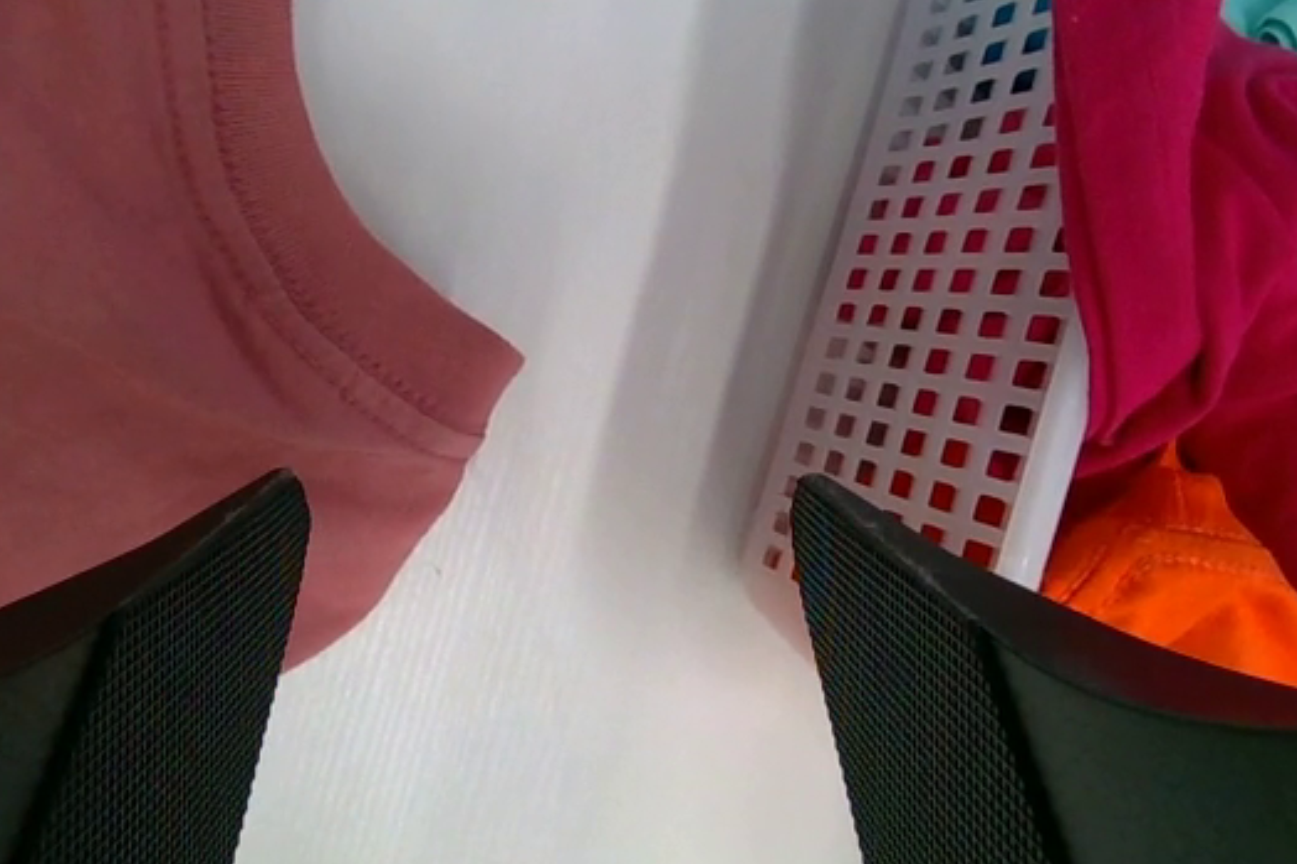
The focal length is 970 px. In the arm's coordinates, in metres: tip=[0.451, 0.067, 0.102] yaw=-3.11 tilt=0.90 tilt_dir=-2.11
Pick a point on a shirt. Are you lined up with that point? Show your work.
Shirt: pixel (13, 152)
Going straight down, the gripper lands at: (351, 408)
Error right in the image ~ -0.061 m
Error up in the image ~ 0.053 m
Image right, in the arm's axes = (cos(yaw), sin(yaw)) = (cos(-3.11), sin(-3.11)) = (-1.000, -0.032)
Image up, in the arm's axes = (-sin(yaw), cos(yaw)) = (0.032, -1.000)
Move = error right * image right + error up * image up = -0.061 * (-1.000, -0.032) + 0.053 * (0.032, -1.000) = (0.063, -0.051) m
New position = tip + move = (0.451, 0.067) + (0.063, -0.051) = (0.514, 0.016) m
Length of the move = sqrt(0.063**2 + (-0.051)**2) = 0.081 m
Lined up (within 0.02 m)? 0.081 >= 0.02, so no
